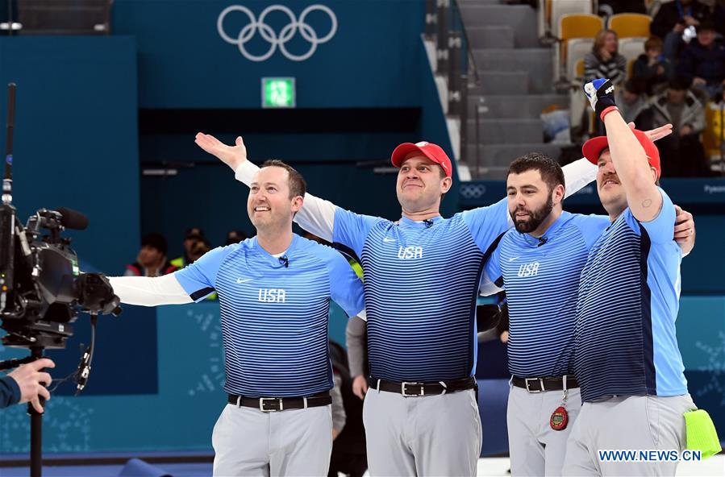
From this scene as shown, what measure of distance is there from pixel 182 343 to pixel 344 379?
2.75 m

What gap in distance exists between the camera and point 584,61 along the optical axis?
12.9 metres

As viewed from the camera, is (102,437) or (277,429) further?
(102,437)

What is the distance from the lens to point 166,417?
9.78 meters

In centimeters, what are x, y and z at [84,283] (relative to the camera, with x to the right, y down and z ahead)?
(-119, 19, 450)

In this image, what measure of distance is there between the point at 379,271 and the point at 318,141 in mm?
10253

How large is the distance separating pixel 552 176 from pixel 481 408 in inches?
137

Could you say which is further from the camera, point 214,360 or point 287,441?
point 214,360

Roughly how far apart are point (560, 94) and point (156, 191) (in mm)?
5976

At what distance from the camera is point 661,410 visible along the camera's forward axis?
430 centimetres

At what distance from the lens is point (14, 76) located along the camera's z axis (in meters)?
13.2

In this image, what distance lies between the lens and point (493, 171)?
12352 mm

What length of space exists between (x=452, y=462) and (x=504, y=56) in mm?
10103

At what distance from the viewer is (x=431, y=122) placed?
13914mm

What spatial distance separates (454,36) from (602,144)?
8.62 m

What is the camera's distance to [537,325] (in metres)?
5.07

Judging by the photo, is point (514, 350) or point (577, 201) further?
point (577, 201)

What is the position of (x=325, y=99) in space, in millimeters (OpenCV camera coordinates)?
(-509, -1907, 14484)

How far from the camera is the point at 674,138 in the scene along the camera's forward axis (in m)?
12.1

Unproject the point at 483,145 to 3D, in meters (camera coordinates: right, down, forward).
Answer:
(1.49, -1.15, 13.05)

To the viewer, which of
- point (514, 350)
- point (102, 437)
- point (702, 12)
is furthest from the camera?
point (702, 12)

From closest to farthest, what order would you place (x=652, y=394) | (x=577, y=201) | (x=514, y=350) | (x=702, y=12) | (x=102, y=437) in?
(x=652, y=394)
(x=514, y=350)
(x=102, y=437)
(x=577, y=201)
(x=702, y=12)

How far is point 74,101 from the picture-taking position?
13492 millimetres
